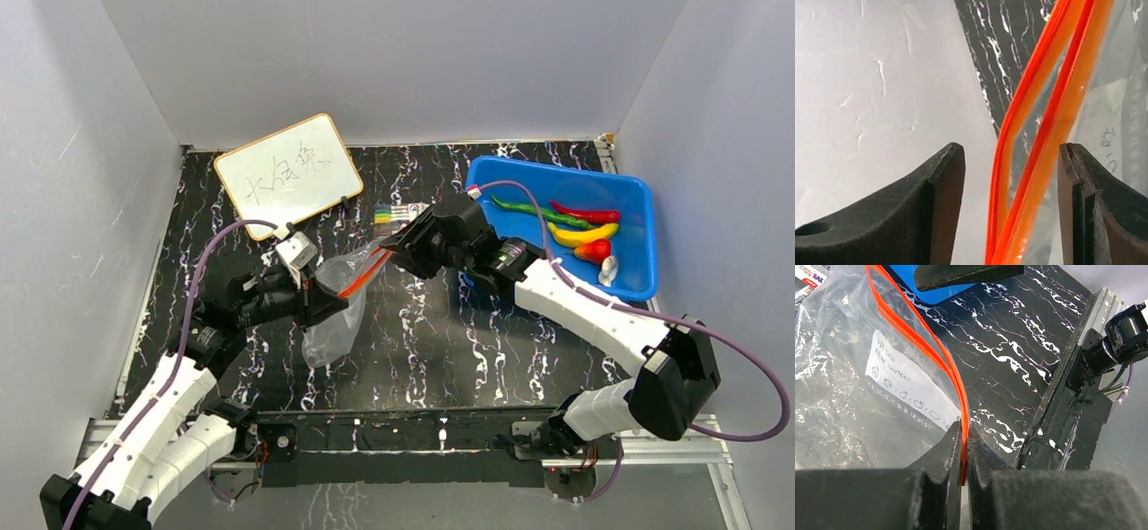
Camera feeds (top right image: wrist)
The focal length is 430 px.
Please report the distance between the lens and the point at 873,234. 73 millimetres
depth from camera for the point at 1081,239 85 millimetres
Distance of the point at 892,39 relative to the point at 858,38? 51 millimetres
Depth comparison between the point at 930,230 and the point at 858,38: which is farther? the point at 858,38
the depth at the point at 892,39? 693 millimetres
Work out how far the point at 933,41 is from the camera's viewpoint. 718 millimetres
